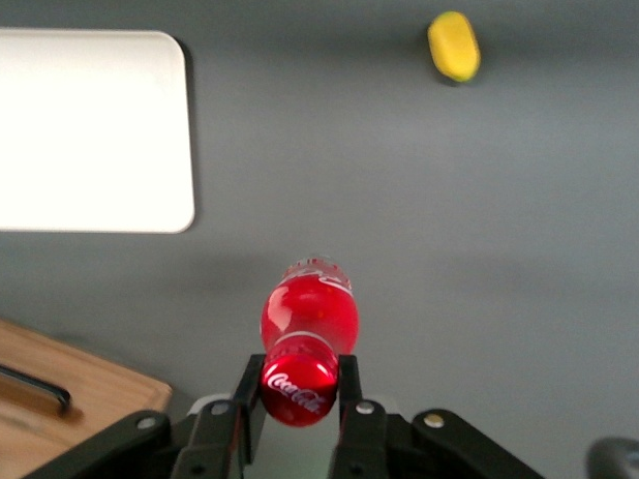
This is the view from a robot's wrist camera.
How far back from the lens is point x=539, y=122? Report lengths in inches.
Roughly 21.3 inches.
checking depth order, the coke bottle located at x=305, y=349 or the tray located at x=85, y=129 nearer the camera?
The coke bottle.
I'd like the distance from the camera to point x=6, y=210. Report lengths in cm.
Roughly 57.0 centimetres.
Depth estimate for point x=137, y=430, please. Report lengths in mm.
It's roughly 100 millimetres from the lens.
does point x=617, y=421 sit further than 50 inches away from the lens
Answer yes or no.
no
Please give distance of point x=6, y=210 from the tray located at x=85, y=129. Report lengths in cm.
Roughly 17.0 centimetres in a straight line.
